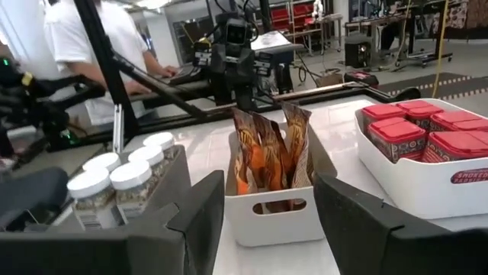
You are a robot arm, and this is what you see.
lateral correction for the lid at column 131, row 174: left
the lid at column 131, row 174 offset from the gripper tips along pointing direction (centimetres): 14.9
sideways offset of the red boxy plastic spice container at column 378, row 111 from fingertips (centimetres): 19.3 to the right
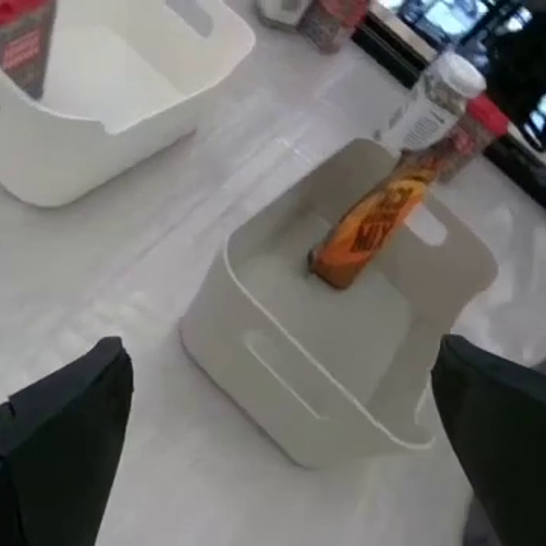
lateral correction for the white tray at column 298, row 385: right
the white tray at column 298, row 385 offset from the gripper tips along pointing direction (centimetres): 10.7
